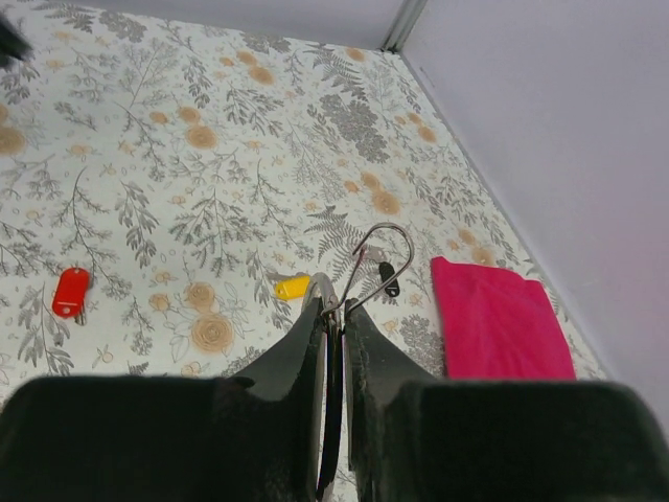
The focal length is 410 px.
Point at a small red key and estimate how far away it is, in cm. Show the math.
Pixel: (73, 284)
Edge pixels: (65, 317), (77, 268)
Size in pixels = √((77 - 65)² + (317 - 268)²) = 50 px
Physical size ≈ 4.6 cm
Depth = focal length · physical size / size in pixels = 410 · 4.6 / 50 = 37.7 cm
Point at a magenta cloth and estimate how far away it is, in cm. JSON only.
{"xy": [503, 334], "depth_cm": 51.7}
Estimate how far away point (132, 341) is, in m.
0.36
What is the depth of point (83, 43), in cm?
52.0
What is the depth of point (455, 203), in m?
0.66
